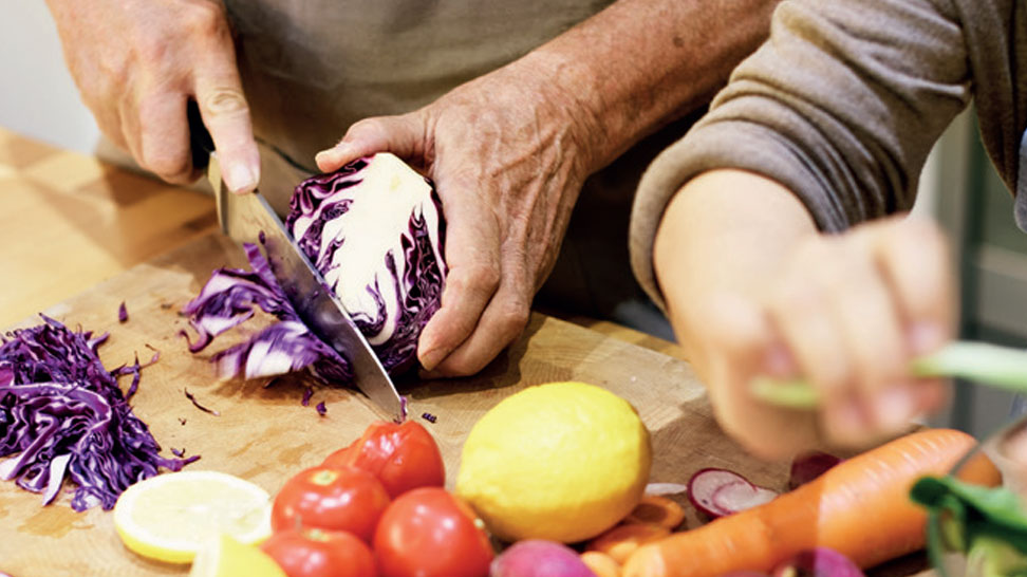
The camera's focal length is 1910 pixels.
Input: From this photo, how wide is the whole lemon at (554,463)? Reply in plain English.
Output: Close to 0.066 meters.
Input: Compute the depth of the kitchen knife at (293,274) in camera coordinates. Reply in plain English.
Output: The kitchen knife at (293,274) sits about 0.984 meters away.
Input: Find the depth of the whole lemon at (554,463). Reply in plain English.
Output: The whole lemon at (554,463) sits about 0.791 meters away.
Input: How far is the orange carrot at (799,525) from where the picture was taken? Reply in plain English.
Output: About 0.794 meters from the camera.
